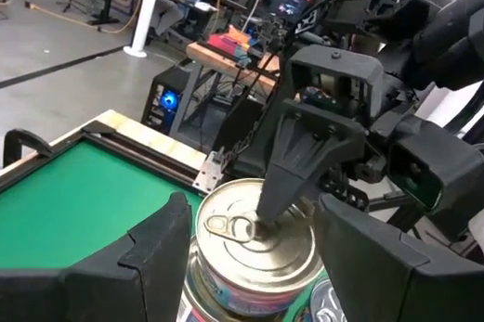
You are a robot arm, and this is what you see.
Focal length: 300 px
To face the tin at column 259, row 260 head-on, the hand should translate 1.0 cm to the right and 5.8 cm down.
Moving straight along its axis, the tool tip reaches the level of the tin at column 259, row 260 after 4.4 cm.
